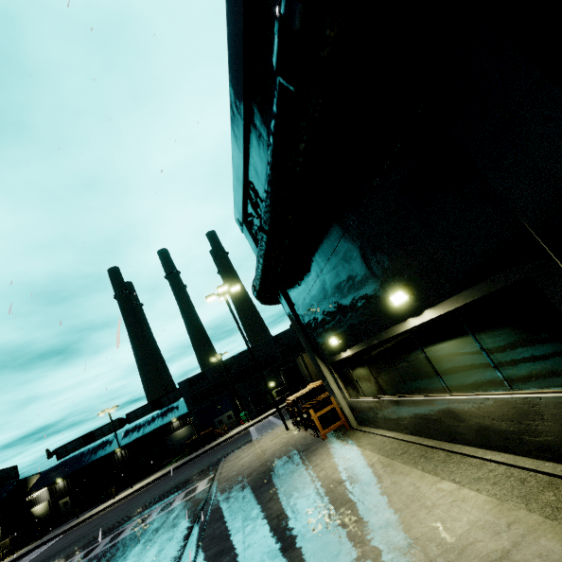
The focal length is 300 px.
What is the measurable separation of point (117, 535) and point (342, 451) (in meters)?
15.4

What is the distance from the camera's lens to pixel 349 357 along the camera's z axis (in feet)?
33.2

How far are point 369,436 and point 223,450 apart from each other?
2224cm

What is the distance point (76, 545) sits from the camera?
2007 centimetres

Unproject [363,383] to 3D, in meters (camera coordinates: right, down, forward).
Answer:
(2.71, 3.35, 9.92)

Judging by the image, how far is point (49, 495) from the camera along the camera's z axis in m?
47.1

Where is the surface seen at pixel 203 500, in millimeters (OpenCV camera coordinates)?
(-3537, 10060, 13907)

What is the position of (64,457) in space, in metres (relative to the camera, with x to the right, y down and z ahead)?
(-36.95, 30.18, 51.55)

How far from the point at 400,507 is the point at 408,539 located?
2.81 feet

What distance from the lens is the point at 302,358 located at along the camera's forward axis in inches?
981

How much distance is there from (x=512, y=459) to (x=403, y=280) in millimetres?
3348

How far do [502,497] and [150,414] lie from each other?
197 feet

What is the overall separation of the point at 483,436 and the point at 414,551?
2.53 meters

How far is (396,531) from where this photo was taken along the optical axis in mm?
4602

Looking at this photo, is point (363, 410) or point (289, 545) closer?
point (289, 545)

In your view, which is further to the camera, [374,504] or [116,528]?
[116,528]

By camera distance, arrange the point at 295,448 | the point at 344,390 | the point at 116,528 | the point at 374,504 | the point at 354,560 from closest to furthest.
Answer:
the point at 354,560, the point at 374,504, the point at 344,390, the point at 295,448, the point at 116,528

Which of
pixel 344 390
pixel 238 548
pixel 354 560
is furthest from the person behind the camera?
pixel 344 390

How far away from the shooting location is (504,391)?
4807 millimetres

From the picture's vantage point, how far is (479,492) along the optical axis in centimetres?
473

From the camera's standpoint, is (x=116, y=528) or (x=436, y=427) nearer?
(x=436, y=427)

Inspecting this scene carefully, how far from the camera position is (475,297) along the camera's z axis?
4476mm

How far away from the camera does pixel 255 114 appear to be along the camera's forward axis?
8791 mm
